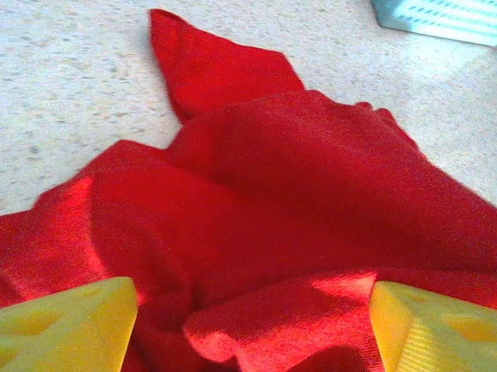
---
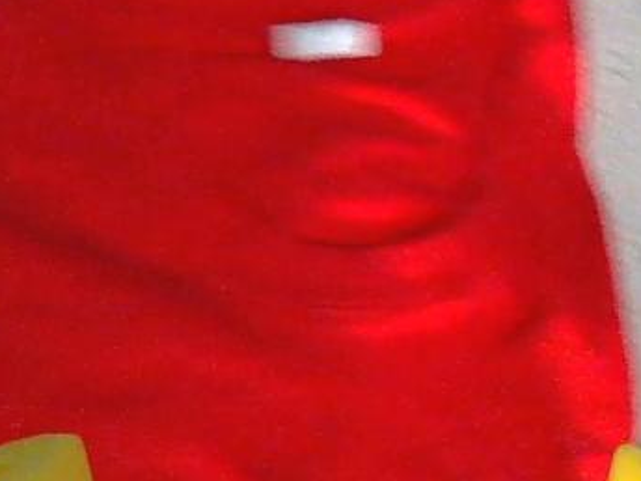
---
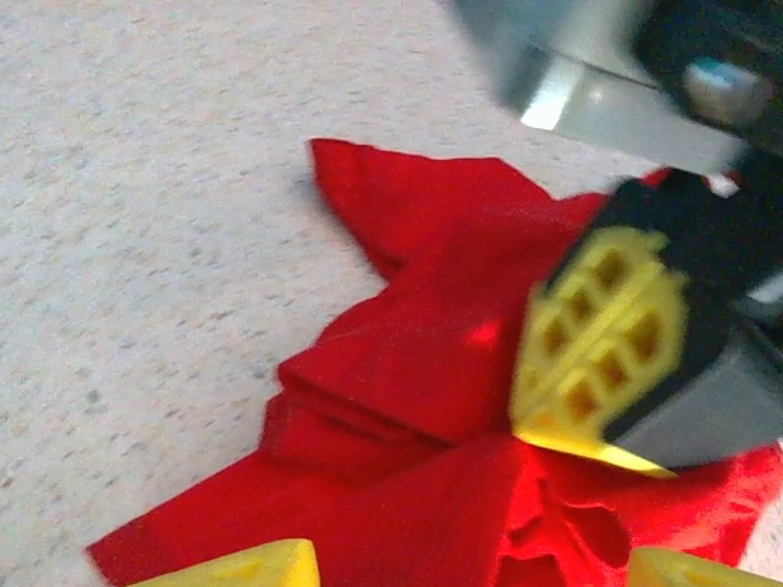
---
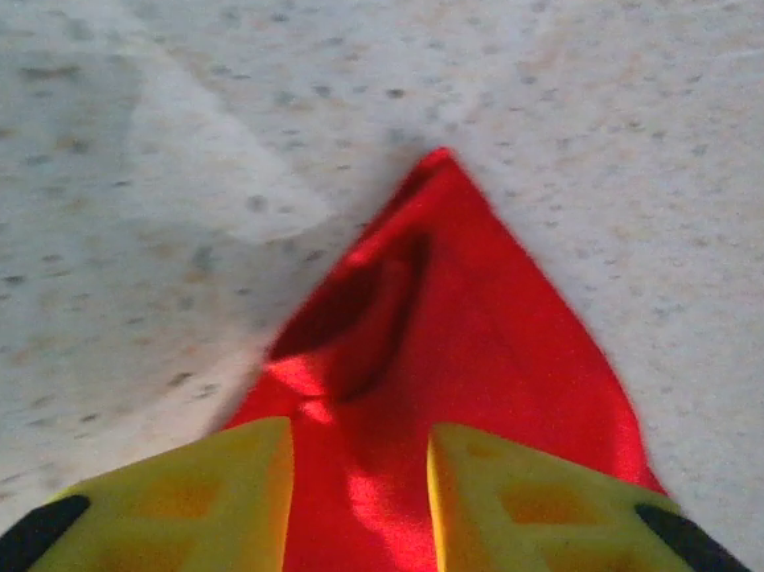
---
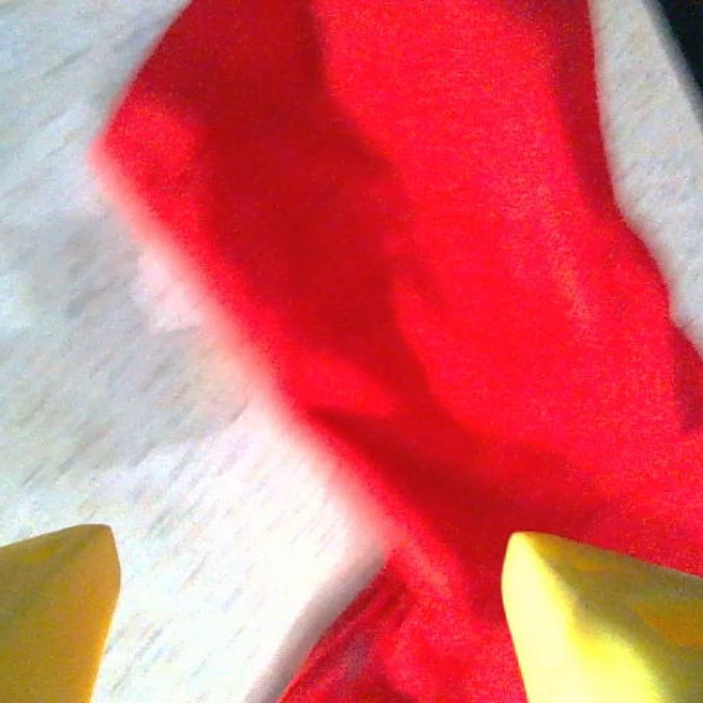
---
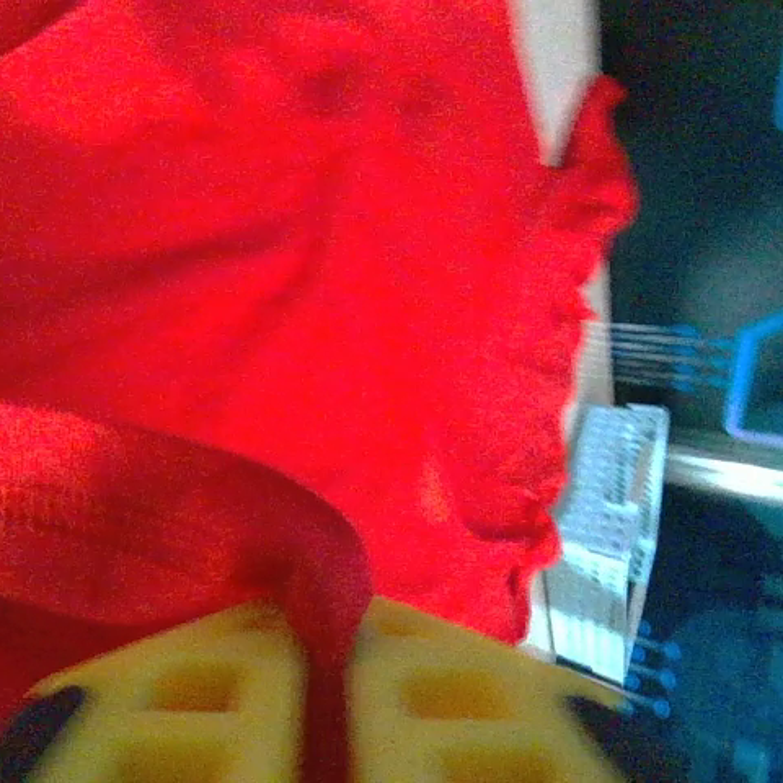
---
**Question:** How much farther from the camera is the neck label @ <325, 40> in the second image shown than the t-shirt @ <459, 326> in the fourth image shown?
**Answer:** 9.8cm

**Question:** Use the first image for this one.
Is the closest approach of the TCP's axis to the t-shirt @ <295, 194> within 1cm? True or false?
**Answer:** False

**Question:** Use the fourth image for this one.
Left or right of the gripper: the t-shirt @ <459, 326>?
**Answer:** Right

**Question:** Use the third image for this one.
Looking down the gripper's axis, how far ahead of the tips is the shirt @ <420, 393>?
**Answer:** 7.8cm

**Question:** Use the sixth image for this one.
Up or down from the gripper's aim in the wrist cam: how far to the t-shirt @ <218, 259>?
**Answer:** Up by 2.0cm

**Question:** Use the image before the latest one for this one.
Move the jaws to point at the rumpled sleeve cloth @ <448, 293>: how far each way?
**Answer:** Right by 4.3cm, up by 0.7cm

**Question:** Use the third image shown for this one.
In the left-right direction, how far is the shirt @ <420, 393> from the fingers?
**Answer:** Left by 1.5cm

